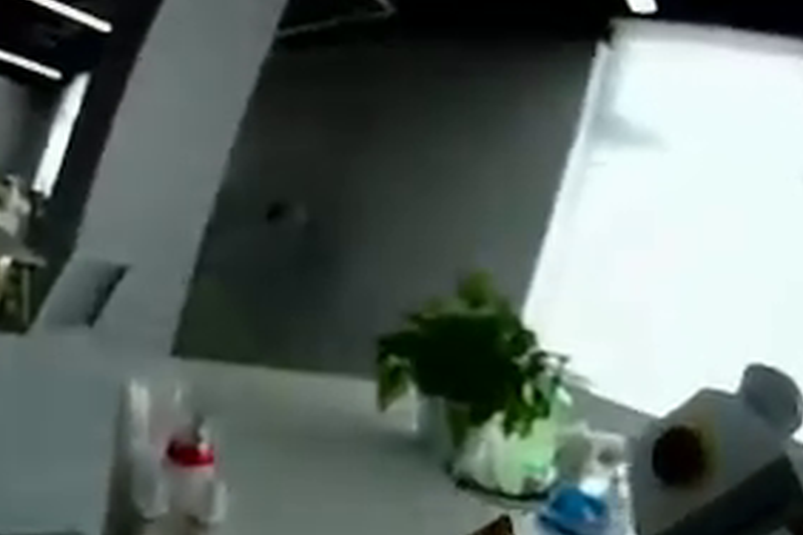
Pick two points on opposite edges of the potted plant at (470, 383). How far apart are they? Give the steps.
Real size ≈ 33.1 cm
Endpoints: (411, 315), (518, 438)
Size in pixels = √((518 - 411)² + (438 - 315)²) = 163 px
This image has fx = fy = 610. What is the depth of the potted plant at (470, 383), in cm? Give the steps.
Distance = focal length · real size / size in pixels = 610 · 33.1 / 163 = 123.9 cm
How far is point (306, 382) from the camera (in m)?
1.52
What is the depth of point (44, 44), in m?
4.63
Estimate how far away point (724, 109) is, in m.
2.38
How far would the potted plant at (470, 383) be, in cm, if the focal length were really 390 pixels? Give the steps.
Distance = focal length · real size / size in pixels = 390 · 33.1 / 163 = 79.2 cm
